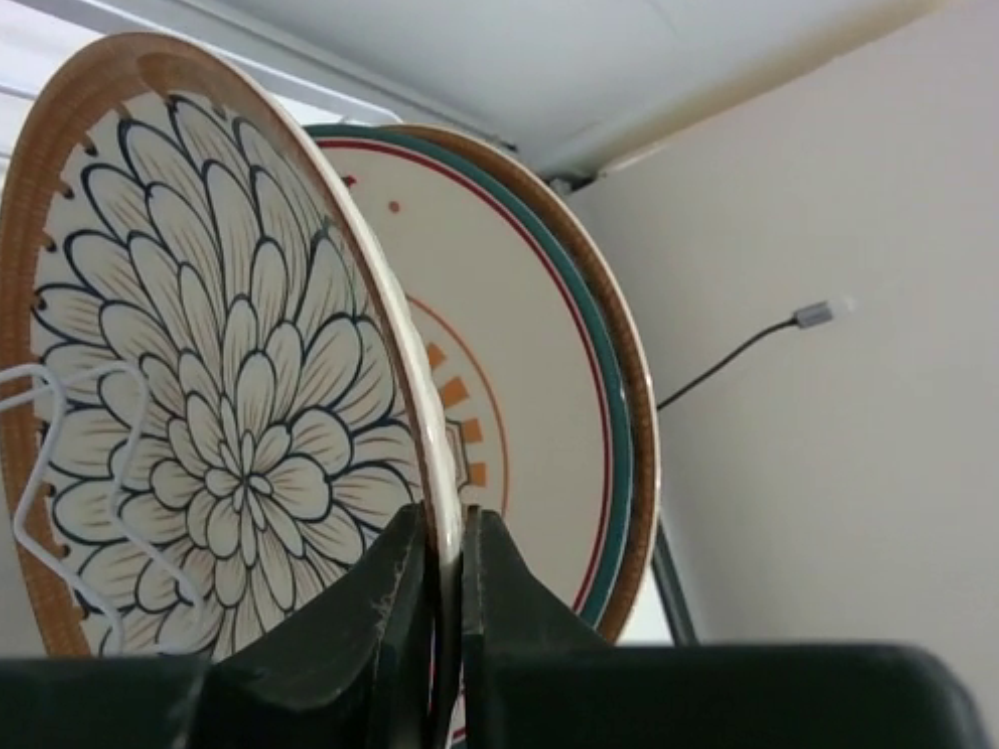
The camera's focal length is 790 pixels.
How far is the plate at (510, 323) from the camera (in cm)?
21.5
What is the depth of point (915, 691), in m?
0.033
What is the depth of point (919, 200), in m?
0.762
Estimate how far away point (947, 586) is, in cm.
76.7
